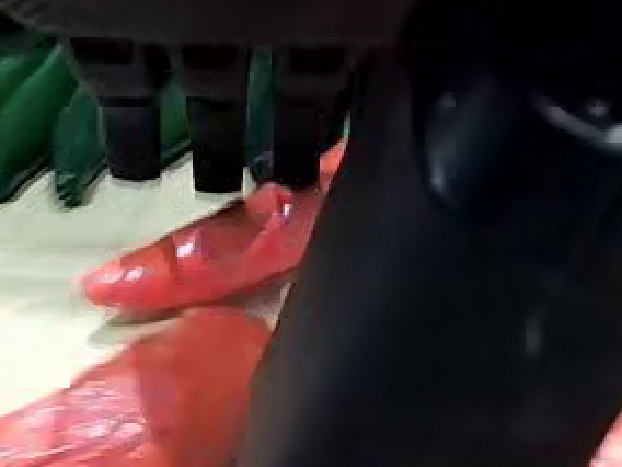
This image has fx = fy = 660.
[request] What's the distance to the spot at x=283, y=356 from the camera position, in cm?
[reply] Approx. 6.5 centimeters
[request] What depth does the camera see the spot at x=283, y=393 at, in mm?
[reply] Approx. 64 millimeters
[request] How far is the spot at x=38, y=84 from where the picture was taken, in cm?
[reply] Approx. 31.1 centimeters
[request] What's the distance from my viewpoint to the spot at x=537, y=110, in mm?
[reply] Approx. 44 millimeters
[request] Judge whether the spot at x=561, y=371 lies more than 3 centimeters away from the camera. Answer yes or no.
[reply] Yes
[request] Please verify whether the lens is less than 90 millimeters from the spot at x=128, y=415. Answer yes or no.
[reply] No
